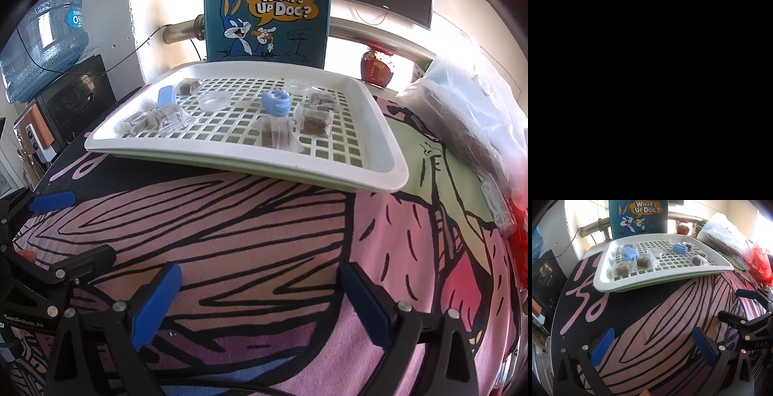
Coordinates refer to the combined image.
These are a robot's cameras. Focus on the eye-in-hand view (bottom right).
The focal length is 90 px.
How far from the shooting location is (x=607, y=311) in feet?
0.43

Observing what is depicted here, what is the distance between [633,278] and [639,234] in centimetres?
35.1

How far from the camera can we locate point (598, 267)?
143 millimetres

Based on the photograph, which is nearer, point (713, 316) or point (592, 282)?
point (713, 316)

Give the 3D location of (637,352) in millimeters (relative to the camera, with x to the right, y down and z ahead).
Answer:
(-19, 62, 97)

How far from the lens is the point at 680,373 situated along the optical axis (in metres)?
0.08

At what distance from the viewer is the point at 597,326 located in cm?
11.5

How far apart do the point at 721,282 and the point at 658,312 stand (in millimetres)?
171

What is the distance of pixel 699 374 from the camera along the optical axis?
7.6cm

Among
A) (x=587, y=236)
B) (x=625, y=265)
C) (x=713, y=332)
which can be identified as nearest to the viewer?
(x=713, y=332)

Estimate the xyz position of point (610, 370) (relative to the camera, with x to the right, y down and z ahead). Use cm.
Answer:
(-5.2, 8.5, 8.0)

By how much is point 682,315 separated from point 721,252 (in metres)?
0.41

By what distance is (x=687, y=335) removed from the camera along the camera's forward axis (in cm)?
10.9

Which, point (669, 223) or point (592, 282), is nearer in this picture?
point (592, 282)

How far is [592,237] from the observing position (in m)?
0.40

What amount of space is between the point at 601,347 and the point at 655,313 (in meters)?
0.08

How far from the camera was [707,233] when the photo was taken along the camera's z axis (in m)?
0.30
